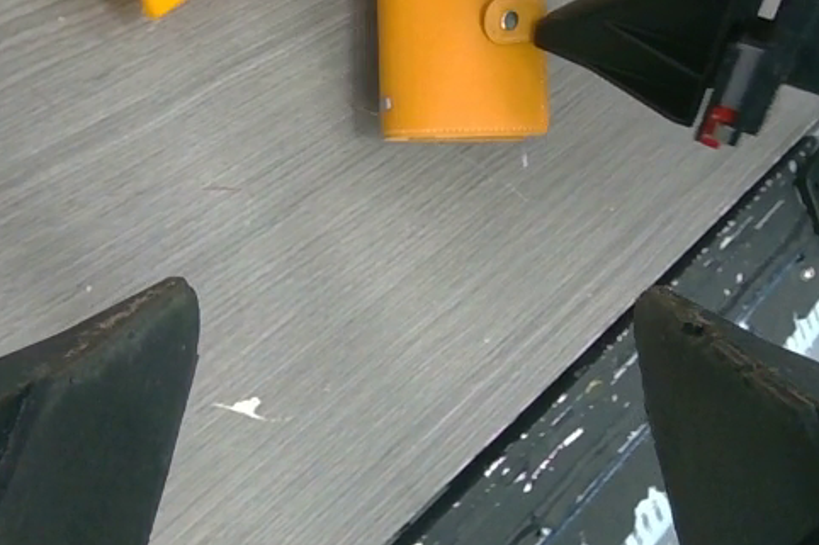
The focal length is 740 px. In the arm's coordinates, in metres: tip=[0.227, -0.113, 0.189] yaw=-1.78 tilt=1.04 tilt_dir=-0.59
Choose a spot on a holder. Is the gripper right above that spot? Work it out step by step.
Holder: pixel (461, 22)
Going straight down, the gripper lands at: (187, 268)
Offset right in the image ≈ 0.102 m
Offset up in the image ≈ 0.106 m
Image right, in the arm's axes = (cos(yaw), sin(yaw)) = (cos(-1.78), sin(-1.78)) = (-0.208, -0.978)
Image up, in the arm's axes = (-sin(yaw), cos(yaw)) = (0.978, -0.208)
Move = offset right · image right + offset up · image up = 0.102 · (-0.208, -0.978) + 0.106 · (0.978, -0.208) = (0.082, -0.122) m
New position = tip + move = (0.227, -0.113) + (0.082, -0.122) = (0.309, -0.235) m
Distance to move = √(0.082² + (-0.122)²) = 0.147 m
Lined up (within 0.02 m)? 0.147 ≥ 0.02, so no
